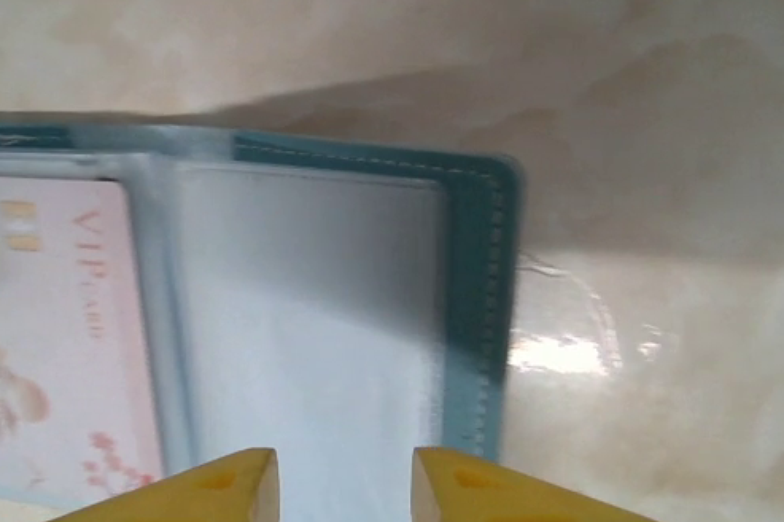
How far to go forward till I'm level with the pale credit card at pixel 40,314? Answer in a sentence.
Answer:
The along-axis distance from the fingertips to the pale credit card at pixel 40,314 works out to 0.054 m.
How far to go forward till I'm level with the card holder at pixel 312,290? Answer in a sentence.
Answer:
The along-axis distance from the fingertips to the card holder at pixel 312,290 works out to 0.054 m.
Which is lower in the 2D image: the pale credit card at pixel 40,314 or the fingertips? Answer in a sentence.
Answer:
In the 2D image, the fingertips appear lower than the pale credit card at pixel 40,314.
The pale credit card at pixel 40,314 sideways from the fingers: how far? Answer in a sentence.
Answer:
The left-right offset of the pale credit card at pixel 40,314 with respect to the end effector is 0.070 m left.
